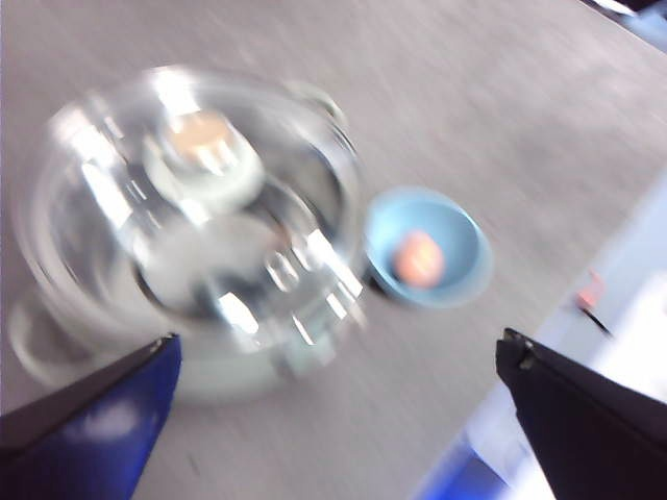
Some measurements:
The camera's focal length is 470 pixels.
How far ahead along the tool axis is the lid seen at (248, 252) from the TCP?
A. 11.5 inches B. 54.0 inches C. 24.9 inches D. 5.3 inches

A

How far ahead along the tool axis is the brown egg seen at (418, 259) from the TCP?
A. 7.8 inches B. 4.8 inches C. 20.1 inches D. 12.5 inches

D

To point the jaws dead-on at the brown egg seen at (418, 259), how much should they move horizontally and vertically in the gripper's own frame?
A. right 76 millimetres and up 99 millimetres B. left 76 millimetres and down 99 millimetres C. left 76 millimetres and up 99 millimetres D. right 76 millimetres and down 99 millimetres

D

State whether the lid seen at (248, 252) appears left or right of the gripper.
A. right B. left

B

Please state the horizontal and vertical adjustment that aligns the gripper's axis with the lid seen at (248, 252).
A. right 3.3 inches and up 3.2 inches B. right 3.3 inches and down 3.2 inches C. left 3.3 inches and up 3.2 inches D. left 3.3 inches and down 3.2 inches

D

